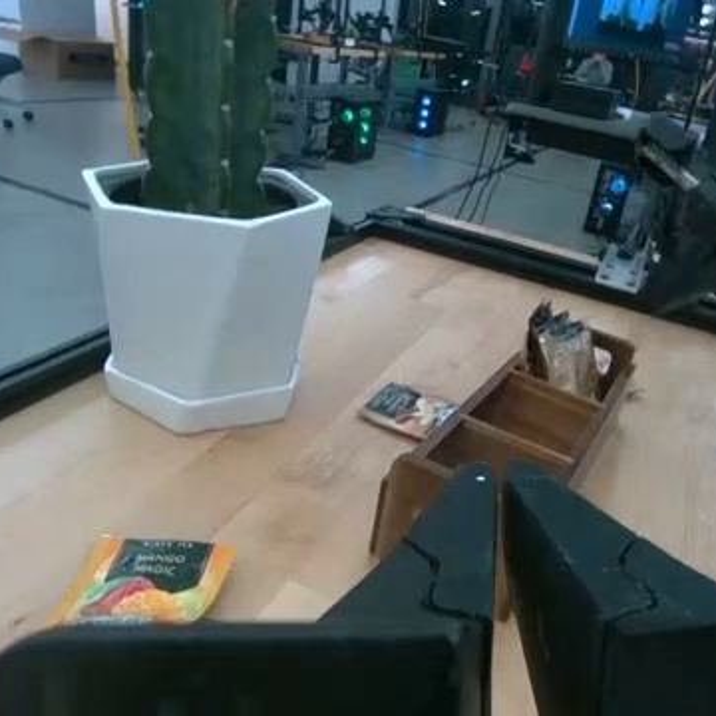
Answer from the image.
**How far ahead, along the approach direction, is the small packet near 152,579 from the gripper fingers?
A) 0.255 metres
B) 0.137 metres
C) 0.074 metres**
B

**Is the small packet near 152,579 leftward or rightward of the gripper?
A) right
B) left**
B

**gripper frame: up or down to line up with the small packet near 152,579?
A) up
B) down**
B

